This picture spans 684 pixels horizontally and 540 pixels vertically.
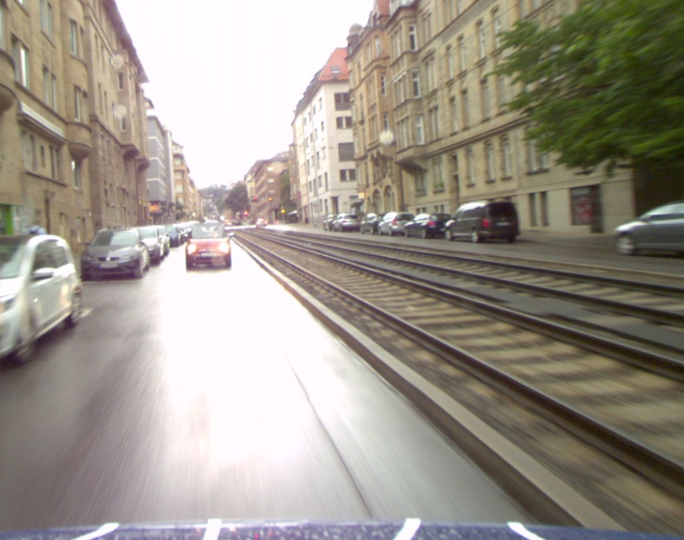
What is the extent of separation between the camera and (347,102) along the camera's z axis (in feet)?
260

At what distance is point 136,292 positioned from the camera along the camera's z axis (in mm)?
13460

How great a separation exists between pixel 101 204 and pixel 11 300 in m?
30.0

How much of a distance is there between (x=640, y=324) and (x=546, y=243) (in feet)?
54.5

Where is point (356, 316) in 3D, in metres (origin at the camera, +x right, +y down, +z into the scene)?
(0.11, 0.71, 9.44)

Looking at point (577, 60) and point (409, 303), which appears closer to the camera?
point (409, 303)

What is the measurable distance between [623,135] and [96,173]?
27.3 meters

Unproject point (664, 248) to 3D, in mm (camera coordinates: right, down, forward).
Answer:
(7849, -644, 17145)

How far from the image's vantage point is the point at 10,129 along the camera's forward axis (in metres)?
17.8

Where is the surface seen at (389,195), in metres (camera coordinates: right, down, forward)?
(3.76, -7.12, 57.17)

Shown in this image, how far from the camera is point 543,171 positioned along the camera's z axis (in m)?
31.4

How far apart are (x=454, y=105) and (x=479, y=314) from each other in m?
34.2

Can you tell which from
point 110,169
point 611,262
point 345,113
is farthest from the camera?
point 345,113

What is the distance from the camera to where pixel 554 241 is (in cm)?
2568

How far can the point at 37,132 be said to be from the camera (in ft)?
68.5

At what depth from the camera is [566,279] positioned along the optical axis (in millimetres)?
12752

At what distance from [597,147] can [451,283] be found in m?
9.11

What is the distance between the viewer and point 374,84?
177 feet

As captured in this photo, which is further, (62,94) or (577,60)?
(62,94)

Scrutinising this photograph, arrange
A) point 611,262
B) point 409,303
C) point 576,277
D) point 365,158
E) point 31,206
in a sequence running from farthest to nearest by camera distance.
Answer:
point 365,158 > point 31,206 > point 611,262 > point 576,277 > point 409,303

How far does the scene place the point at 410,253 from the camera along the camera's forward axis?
2129 centimetres

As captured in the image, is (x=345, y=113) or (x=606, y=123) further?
(x=345, y=113)

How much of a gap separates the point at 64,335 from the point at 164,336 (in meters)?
1.60
